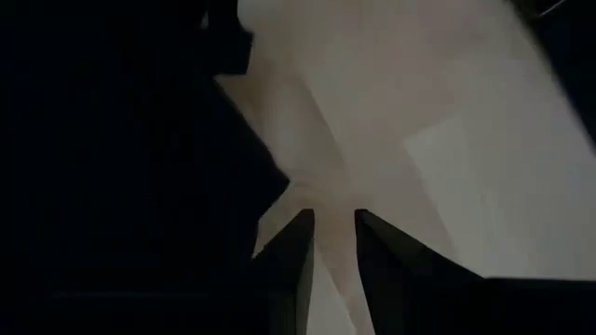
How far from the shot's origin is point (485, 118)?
221 millimetres

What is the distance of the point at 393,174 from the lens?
0.217 metres

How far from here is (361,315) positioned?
0.686 feet

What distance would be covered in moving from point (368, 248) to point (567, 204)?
0.727 ft

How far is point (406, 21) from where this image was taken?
0.729 feet

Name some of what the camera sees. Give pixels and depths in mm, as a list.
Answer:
- backpack [111,167]: 162 mm

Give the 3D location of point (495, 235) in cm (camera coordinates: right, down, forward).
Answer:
(14.1, 4.7, 21.5)

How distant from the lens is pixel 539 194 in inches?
8.55

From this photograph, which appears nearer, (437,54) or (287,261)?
(287,261)

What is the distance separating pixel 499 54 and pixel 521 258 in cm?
15.1

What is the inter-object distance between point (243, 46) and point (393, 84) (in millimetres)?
114

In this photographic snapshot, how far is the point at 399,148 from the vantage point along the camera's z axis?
0.718ft

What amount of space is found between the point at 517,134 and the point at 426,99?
7.2 cm

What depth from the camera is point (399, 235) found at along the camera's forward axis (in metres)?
0.081

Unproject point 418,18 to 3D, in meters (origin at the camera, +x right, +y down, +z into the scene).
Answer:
(0.088, -0.114, 0.223)

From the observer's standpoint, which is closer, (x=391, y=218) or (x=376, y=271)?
(x=376, y=271)

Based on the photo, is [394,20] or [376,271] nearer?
[376,271]

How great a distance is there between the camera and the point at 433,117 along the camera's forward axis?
0.724ft
